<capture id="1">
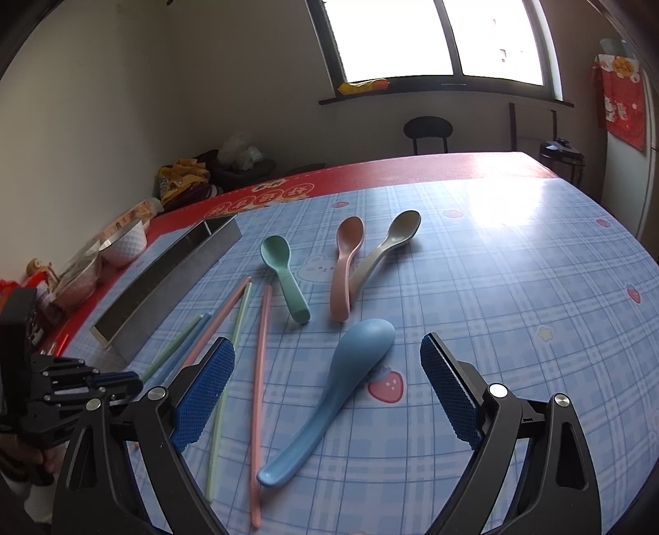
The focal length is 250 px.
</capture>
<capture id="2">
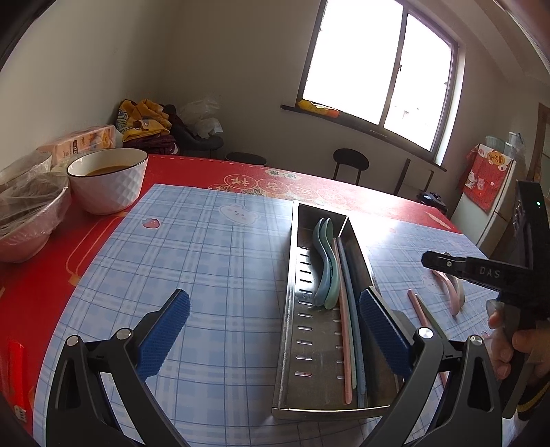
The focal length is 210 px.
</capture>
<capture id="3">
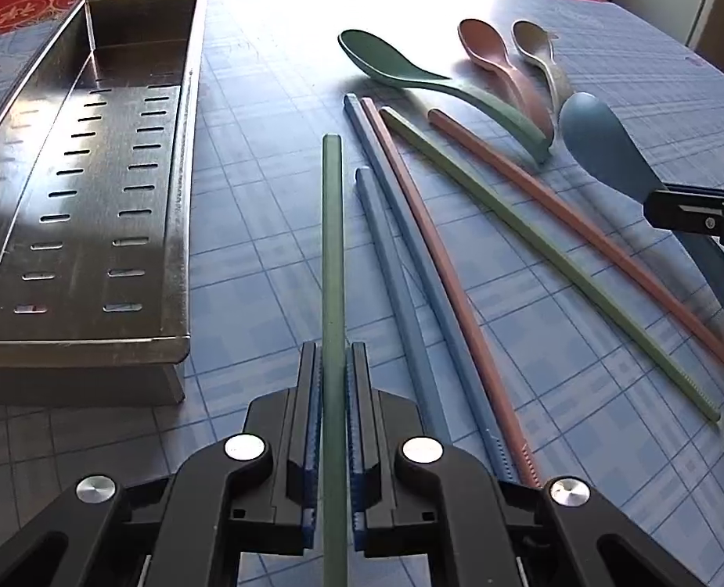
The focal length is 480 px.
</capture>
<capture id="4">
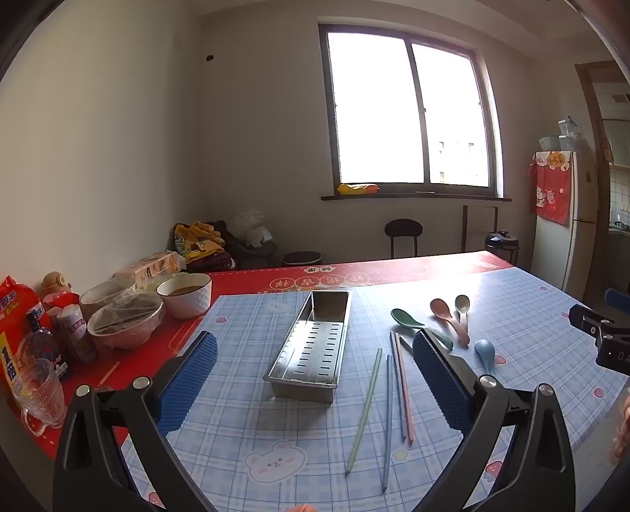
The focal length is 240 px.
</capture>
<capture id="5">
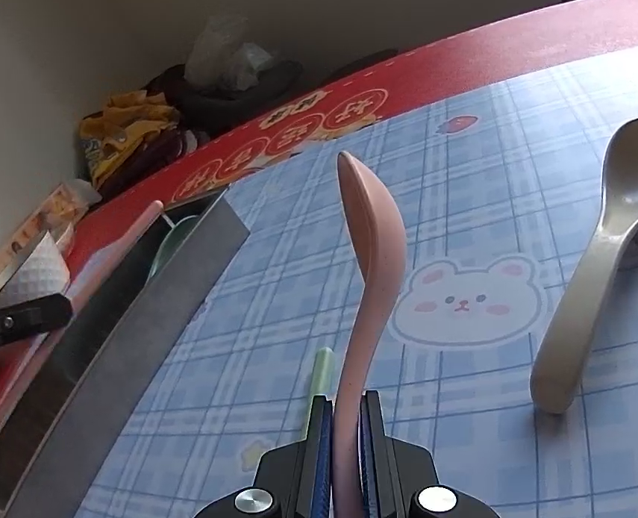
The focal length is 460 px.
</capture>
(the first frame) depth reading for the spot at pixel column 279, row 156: 51 in.
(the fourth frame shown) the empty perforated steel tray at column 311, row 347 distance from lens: 16 in.
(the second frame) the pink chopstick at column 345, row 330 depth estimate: 7 in.
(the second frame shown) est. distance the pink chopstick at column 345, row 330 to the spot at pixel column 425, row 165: 71 in.
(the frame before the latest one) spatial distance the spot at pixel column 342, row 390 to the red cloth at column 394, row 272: 19 in.
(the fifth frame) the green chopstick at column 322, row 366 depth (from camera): 7 in.
